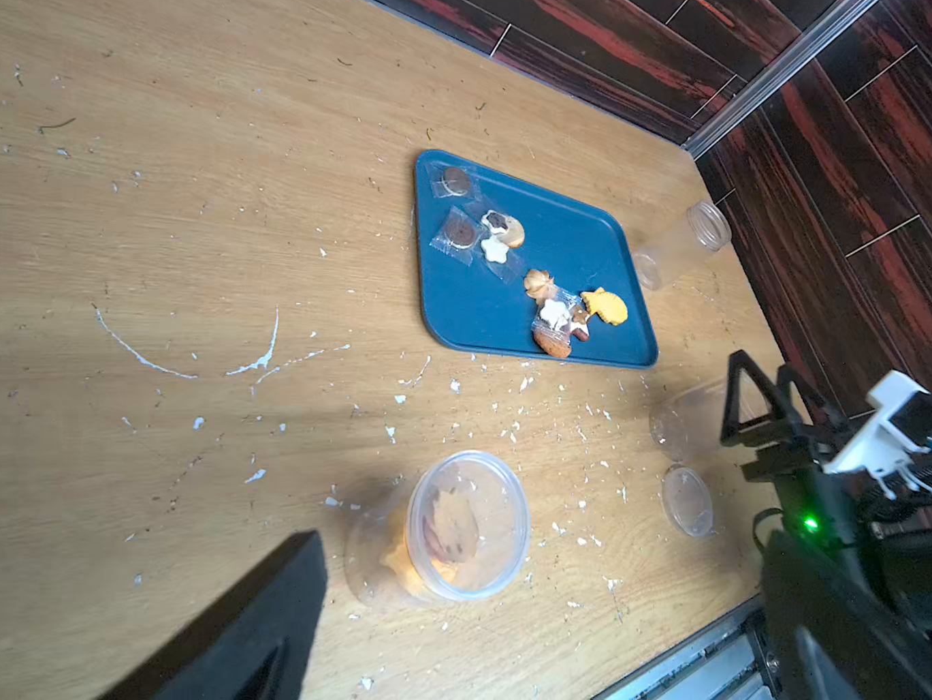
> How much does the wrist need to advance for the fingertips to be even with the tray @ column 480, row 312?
327 millimetres.
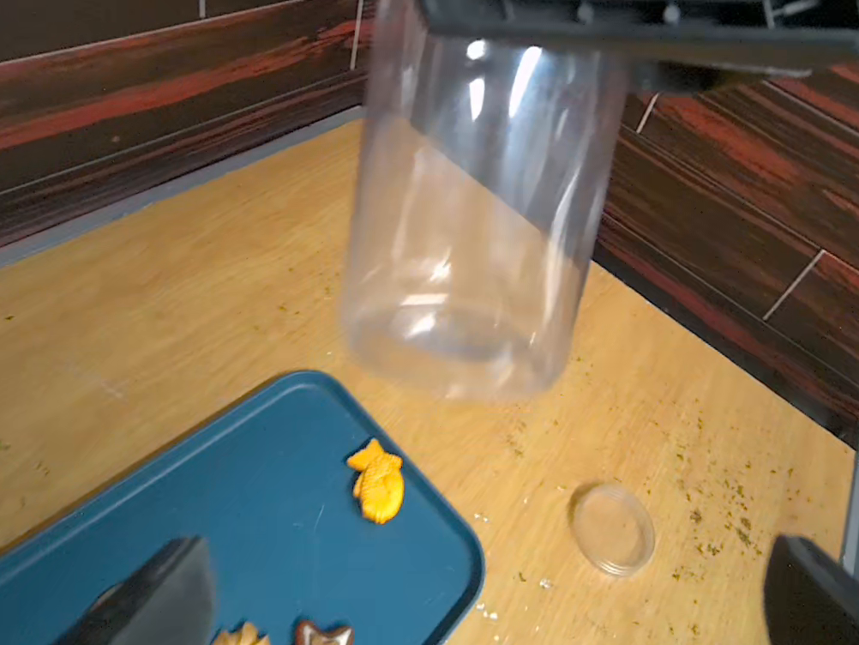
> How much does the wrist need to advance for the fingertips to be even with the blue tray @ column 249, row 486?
235 millimetres.
